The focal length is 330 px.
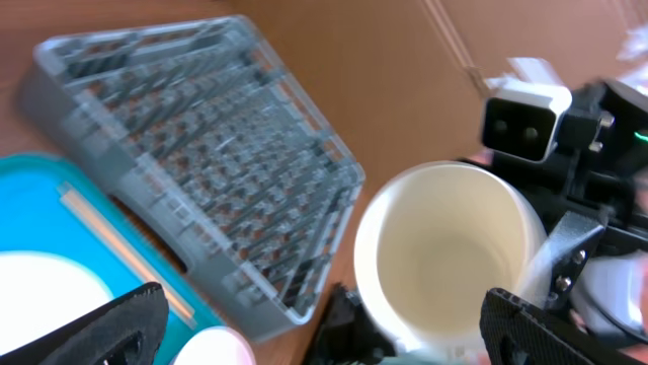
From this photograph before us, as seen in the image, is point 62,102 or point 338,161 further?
point 338,161

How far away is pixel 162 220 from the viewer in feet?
1.450

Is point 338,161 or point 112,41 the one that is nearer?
point 112,41

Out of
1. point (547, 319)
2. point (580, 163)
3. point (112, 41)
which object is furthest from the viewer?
point (112, 41)

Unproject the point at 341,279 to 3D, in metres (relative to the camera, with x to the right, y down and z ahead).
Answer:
(0.038, 0.218, 0.752)

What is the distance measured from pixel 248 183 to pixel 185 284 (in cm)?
23.3

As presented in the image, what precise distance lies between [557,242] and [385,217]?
0.101 m

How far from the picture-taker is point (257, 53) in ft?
2.599

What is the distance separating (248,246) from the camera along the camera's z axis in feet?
1.881

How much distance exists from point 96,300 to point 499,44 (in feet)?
3.031

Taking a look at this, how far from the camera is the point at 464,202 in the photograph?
159 millimetres

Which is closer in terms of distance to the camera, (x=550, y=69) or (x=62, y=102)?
(x=62, y=102)

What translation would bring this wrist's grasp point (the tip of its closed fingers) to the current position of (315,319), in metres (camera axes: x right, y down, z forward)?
(-0.017, 0.229, 0.539)

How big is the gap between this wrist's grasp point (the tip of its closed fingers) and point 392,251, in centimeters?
7.5

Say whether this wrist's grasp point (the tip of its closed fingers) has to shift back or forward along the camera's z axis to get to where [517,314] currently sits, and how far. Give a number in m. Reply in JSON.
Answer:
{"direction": "back", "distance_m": 0.017}

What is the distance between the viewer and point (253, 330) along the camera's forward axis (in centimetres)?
50.3

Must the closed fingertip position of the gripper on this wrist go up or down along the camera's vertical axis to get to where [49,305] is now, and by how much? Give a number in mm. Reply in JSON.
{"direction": "down", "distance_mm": 96}

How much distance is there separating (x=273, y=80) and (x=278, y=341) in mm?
583

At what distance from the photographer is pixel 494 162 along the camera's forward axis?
0.227 meters

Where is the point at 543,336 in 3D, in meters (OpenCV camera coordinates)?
(0.046, 0.032, 0.069)

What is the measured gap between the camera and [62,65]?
1.254ft

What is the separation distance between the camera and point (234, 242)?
55.3cm

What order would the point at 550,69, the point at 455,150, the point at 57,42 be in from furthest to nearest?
the point at 455,150 > the point at 550,69 > the point at 57,42

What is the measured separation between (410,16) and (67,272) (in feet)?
2.779

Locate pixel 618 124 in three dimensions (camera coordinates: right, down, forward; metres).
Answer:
(0.199, -0.040, 0.220)

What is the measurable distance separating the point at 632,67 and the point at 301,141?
0.770 m

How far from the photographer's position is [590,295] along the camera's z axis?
219mm
